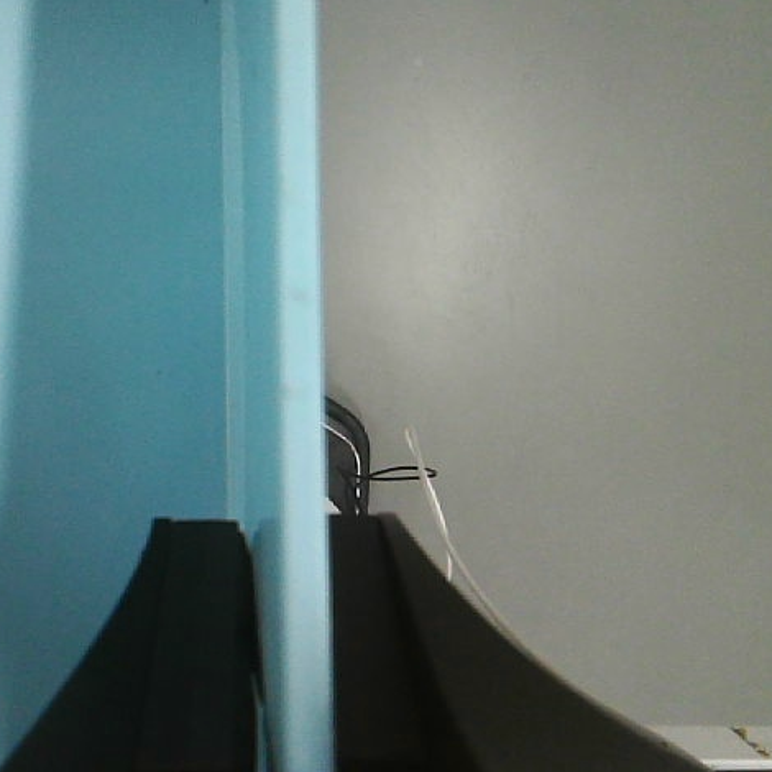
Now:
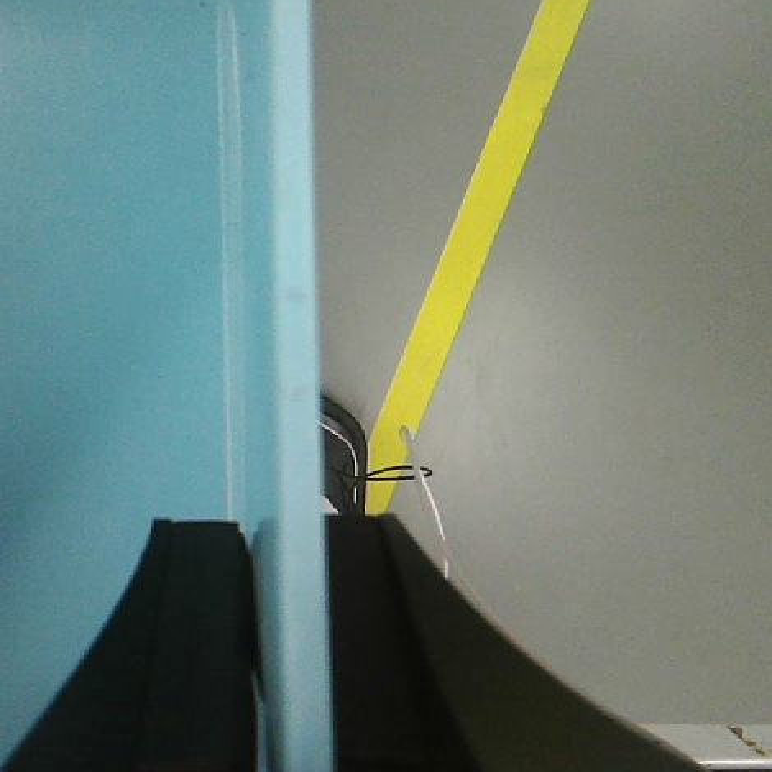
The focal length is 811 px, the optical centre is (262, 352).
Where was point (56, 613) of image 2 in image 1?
[56, 613]
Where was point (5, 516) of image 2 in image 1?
[6, 518]
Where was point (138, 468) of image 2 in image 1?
[137, 472]
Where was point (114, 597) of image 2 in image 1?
[113, 597]
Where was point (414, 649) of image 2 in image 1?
on the gripper
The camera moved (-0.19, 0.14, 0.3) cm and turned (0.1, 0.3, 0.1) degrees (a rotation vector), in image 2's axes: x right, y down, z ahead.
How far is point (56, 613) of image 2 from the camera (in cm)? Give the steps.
Same point in image 1: (56, 613)
Lens distortion: small
With the camera's turn undone = (56, 613) rotated by (-0.1, -0.3, -0.1) degrees = (52, 615)
Shift in x = 52 - 56 = -4 px, too small to triangulate
Depth ≈ 18.2 cm
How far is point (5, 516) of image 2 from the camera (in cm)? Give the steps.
Same point in image 1: (6, 518)
Lens distortion: small
With the camera's turn undone = (6, 518) rotated by (-0.1, -0.3, -0.1) degrees = (2, 520)
Shift in y = 520 - 516 = 4 px, too small to triangulate
Depth ≈ 17.6 cm
